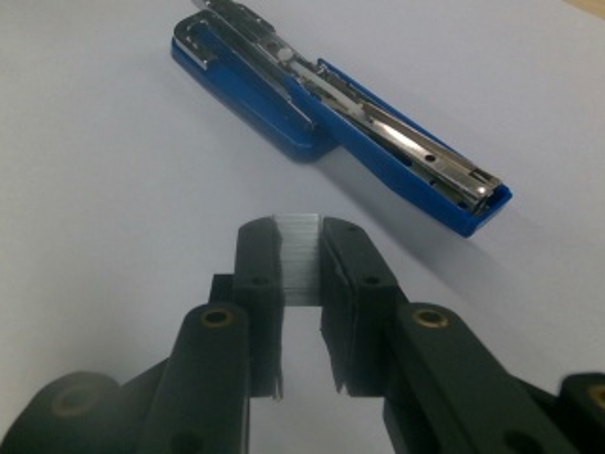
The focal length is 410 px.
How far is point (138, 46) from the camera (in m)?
0.273
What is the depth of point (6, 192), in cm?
21.3
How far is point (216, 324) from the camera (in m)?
0.068
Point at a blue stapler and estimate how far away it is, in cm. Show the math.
Location: (292, 95)
Edge pixels: (311, 159), (361, 86)
Span in the image = √((361 - 311)² + (159 - 86)²) = 88 px
Actual span ≈ 4.2 cm
Depth = focal length × actual span / span in the image = 410 × 4.2 / 88 = 19.6 cm
